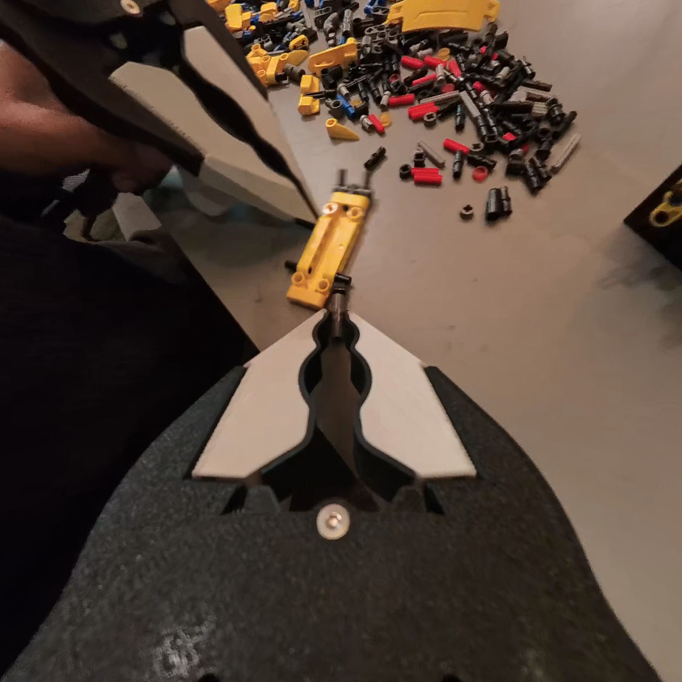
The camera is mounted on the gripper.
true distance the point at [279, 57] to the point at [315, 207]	152 mm.
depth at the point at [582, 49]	173 mm.
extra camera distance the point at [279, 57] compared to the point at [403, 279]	64 mm.
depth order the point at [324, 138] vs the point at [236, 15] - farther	The point at [236, 15].
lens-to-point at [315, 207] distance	170 mm.
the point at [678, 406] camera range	114 mm.
